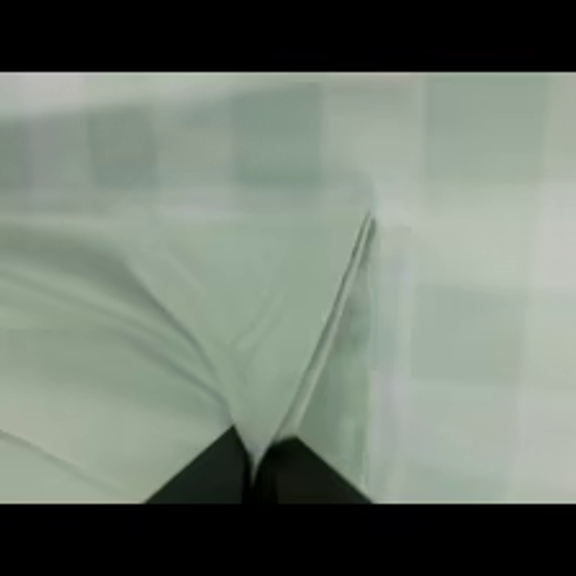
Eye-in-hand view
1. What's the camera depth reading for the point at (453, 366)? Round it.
24 centimetres.
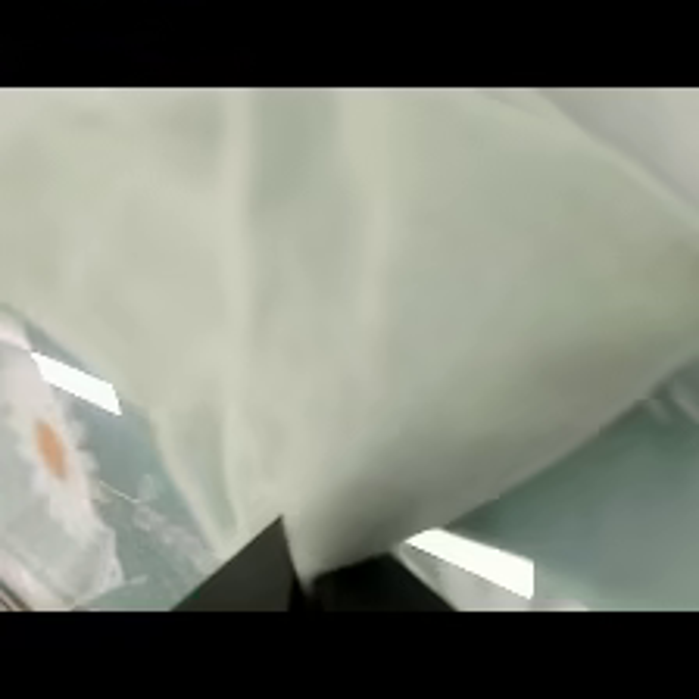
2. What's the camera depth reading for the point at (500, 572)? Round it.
20 centimetres.
